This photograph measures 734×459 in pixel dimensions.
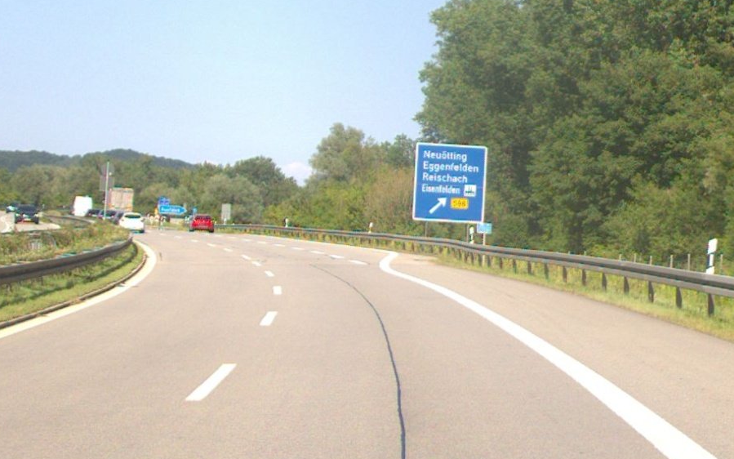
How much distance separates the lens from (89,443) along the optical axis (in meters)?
19.0

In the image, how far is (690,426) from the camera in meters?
20.4

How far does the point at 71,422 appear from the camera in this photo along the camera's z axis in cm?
2085

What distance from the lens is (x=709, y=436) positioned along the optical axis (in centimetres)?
1942

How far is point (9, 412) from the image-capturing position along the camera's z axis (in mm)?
22078

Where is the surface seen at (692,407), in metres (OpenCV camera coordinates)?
(2.64, 1.43, 22.56)

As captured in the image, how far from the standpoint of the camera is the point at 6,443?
18899mm

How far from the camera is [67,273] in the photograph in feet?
178

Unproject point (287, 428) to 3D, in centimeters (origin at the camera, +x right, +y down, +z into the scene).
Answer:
(-56, 141, 1999)

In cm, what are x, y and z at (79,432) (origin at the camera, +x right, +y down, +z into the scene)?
(-204, 143, 1995)

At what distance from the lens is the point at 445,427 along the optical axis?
20.1 meters

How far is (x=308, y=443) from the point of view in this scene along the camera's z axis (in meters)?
18.9
